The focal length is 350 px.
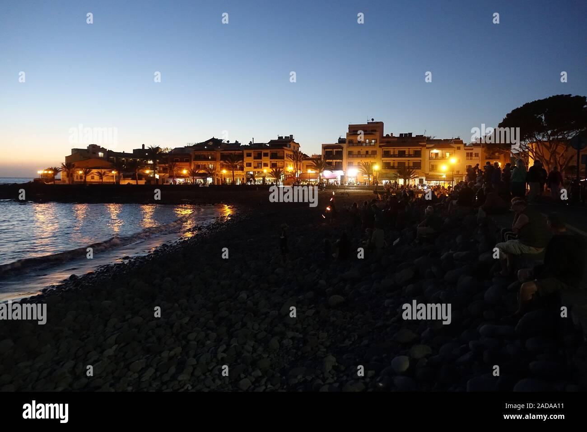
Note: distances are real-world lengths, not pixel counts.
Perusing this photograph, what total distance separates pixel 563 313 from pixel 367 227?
1109 centimetres

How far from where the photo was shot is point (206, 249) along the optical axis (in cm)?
1756

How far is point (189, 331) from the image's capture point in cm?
718

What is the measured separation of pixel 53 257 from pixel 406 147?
2735 inches

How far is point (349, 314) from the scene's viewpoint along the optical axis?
7.36 meters

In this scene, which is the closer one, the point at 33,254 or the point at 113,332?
the point at 113,332

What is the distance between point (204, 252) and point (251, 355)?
37.7ft

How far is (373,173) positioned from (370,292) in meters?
70.0

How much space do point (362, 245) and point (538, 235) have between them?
7.05m

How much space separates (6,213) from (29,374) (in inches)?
2168

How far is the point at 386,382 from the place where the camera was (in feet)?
15.7

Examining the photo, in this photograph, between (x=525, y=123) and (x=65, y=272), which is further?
(x=525, y=123)

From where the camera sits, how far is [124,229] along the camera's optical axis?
101 ft

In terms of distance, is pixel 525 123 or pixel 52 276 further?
pixel 525 123

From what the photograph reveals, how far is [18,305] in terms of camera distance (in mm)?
10008

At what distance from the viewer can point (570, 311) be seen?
429 cm

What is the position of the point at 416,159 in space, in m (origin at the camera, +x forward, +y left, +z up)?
(74.62, -26.03, 11.99)

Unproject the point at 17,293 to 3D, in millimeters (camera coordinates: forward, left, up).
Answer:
(12289, 9602, -2713)

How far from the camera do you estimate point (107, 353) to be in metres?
6.43

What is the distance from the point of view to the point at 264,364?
18.5ft

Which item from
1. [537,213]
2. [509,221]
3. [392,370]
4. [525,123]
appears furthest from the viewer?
[525,123]

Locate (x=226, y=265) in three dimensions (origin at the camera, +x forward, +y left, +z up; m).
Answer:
(13.66, 2.58, -1.91)

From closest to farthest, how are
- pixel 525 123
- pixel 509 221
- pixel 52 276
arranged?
pixel 509 221 < pixel 52 276 < pixel 525 123
